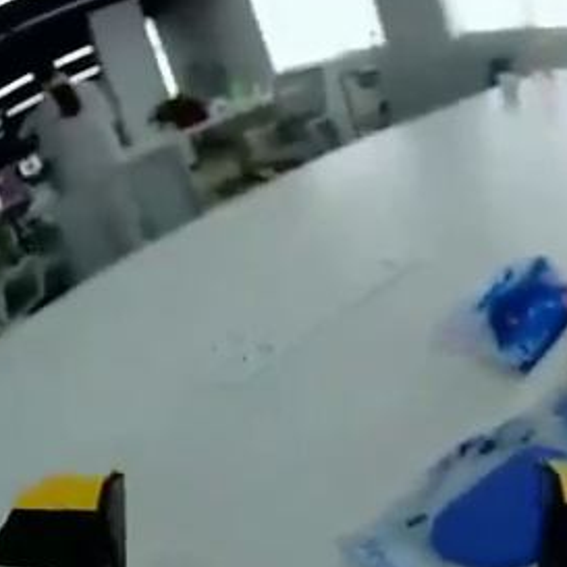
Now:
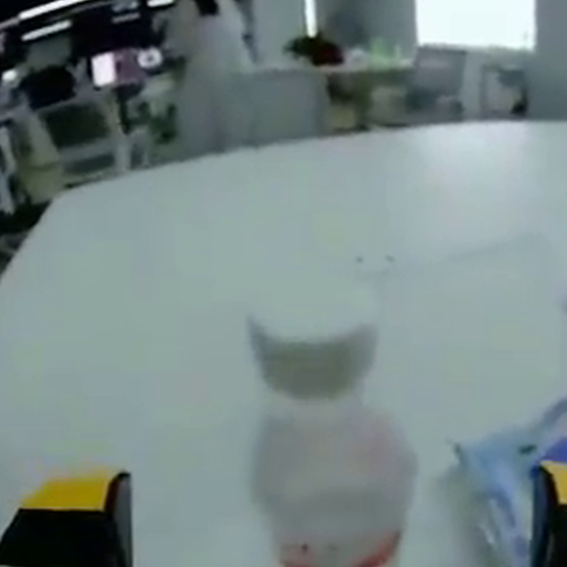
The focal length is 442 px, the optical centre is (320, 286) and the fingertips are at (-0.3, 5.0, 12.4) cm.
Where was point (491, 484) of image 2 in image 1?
out of view
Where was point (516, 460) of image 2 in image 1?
[407, 534]
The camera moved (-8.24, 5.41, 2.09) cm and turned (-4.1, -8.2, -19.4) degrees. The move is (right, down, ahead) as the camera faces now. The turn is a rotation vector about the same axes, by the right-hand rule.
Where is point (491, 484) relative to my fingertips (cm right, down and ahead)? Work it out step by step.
Same point in image 1: out of view, so can't triangulate
Depth by eye ≈ 21.5 cm
Right of the camera ≈ 9.5 cm
Down from the camera ≈ 11.1 cm
From the fingertips = (right, down, depth) - fingertips = (9.5, 11.1, 21.5) - (-0.3, 5.0, 12.4) = (9.8, 6.1, 9.1) cm
Between the fingers? no
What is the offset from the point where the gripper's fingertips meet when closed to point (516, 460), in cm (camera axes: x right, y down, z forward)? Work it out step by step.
Same point in image 1: (407, 534)
Lens distortion: too large to triangulate
Depth by eye ≈ 23.7 cm
Right of the camera ≈ 12.0 cm
Down from the camera ≈ 10.7 cm
From the fingertips = (right, down, depth) - fingertips = (12.0, 10.7, 23.7) - (-0.3, 5.0, 12.4) = (12.3, 5.7, 11.3) cm
Between the fingers? no
